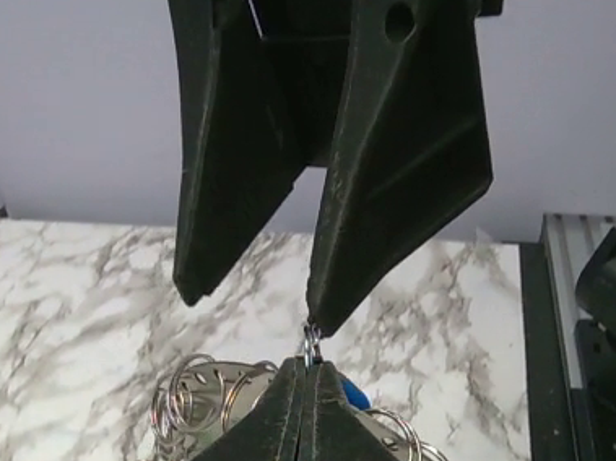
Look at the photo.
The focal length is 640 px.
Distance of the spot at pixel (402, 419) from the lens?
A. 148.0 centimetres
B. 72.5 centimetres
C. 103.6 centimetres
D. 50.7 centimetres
D

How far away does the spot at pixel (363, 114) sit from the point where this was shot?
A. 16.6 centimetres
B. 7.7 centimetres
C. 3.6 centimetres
A

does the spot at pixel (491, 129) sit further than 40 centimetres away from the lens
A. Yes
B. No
A

